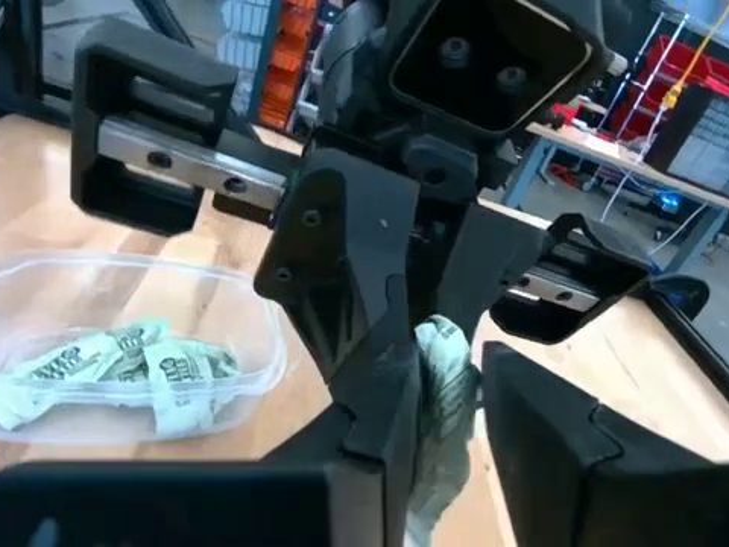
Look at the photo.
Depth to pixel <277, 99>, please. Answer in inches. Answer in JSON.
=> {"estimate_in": 91}
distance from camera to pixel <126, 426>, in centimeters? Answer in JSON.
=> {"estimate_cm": 24}
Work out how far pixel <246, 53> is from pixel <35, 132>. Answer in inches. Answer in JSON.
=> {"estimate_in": 79}
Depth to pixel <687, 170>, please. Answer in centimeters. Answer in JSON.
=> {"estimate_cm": 214}
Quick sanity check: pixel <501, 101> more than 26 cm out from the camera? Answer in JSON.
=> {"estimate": false}
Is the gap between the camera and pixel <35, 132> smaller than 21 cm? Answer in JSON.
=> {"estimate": false}
